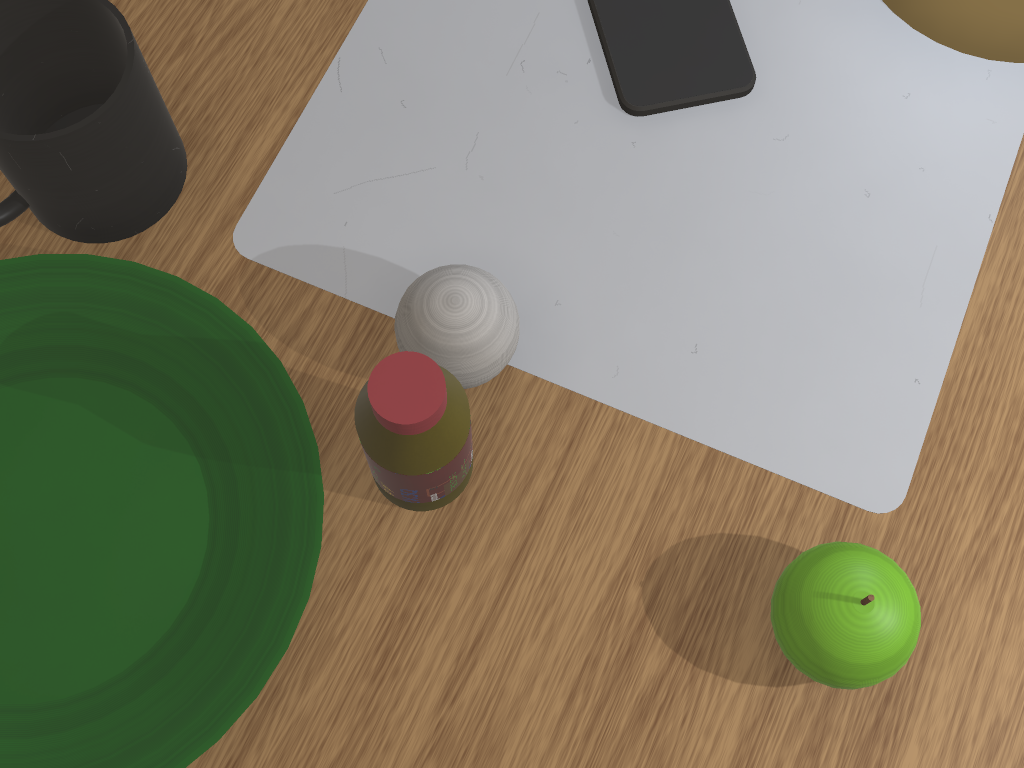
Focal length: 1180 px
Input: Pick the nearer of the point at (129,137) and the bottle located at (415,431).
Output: The bottle located at (415,431).
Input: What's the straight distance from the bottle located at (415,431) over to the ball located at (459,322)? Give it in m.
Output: About 0.070 m.
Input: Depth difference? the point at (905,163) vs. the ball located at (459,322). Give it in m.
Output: About 0.094 m.
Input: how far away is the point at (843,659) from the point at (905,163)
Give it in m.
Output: About 0.268 m.
